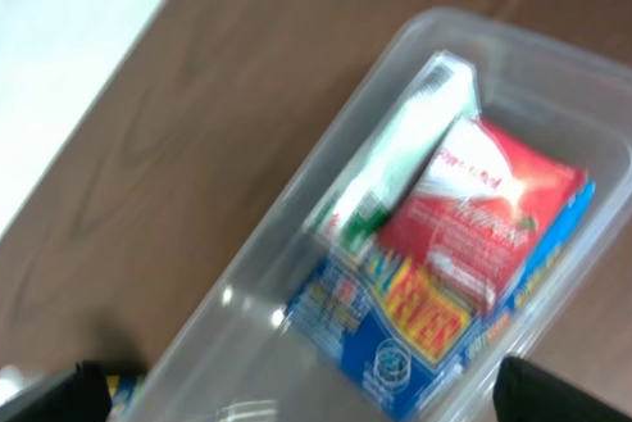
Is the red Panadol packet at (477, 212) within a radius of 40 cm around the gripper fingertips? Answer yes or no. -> yes
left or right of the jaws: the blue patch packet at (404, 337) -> right
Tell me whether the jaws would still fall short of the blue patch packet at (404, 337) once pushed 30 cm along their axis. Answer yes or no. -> no
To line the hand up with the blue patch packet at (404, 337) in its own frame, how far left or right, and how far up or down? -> 6.6 cm right, 9.1 cm down
